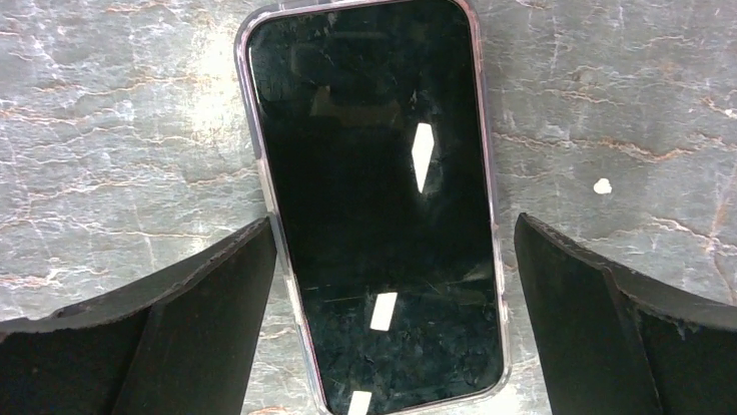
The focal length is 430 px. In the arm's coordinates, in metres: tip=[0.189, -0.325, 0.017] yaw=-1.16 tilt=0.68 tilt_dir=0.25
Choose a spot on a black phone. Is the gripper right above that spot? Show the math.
Black phone: pixel (376, 194)
Going straight down, the gripper lands at: (396, 229)
Gap right in the image ~ -0.007 m
Gap up in the image ~ 0.014 m
Image right, in the arm's axes = (cos(yaw), sin(yaw)) = (cos(-1.16), sin(-1.16)) = (0.399, -0.917)
Image up, in the arm's axes = (-sin(yaw), cos(yaw)) = (0.917, 0.399)
Move = gap right * image right + gap up * image up = -0.007 * (0.399, -0.917) + 0.014 * (0.917, 0.399) = (0.010, 0.012) m
Goal = tip + move = (0.189, -0.325) + (0.010, 0.012) = (0.199, -0.313) m
Distance to move = sqrt(0.010**2 + 0.012**2) = 0.016 m
Lined up (within 0.02 m)? 0.016 < 0.02, so yes
